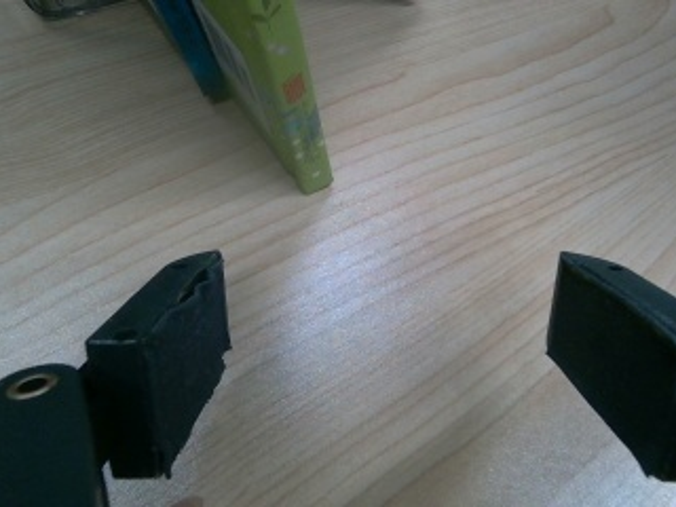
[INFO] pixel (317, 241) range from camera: 13.5 cm
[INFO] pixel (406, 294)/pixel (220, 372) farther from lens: Pixel (406, 294)
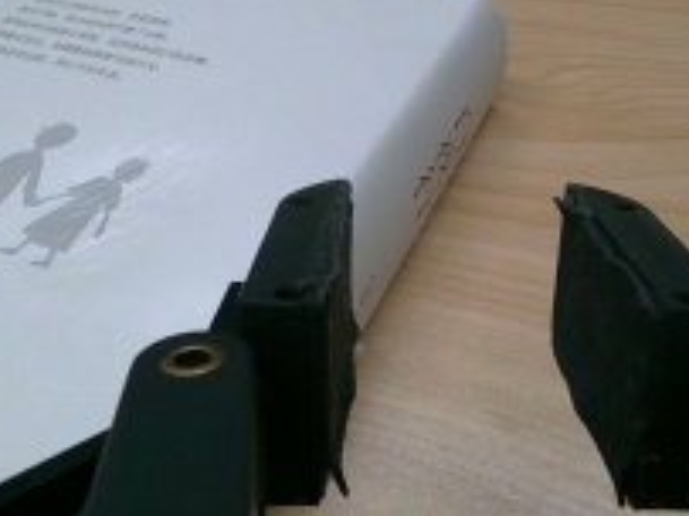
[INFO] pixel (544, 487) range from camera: 14.4 cm
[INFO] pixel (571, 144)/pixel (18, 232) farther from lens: Pixel (571, 144)
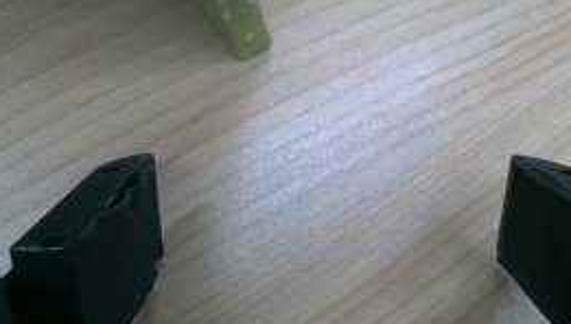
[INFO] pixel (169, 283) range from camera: 10.0 cm
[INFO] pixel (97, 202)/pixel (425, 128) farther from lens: Pixel (425, 128)
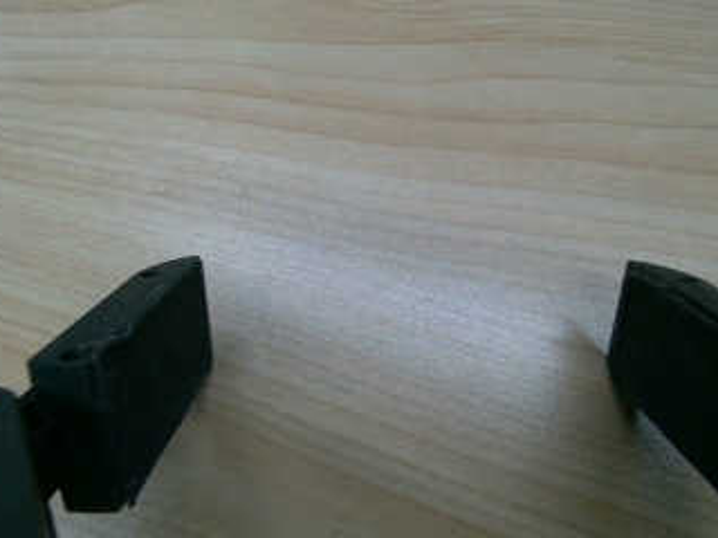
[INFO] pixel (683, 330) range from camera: 7.1 cm
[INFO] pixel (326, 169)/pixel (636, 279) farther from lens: Pixel (326, 169)
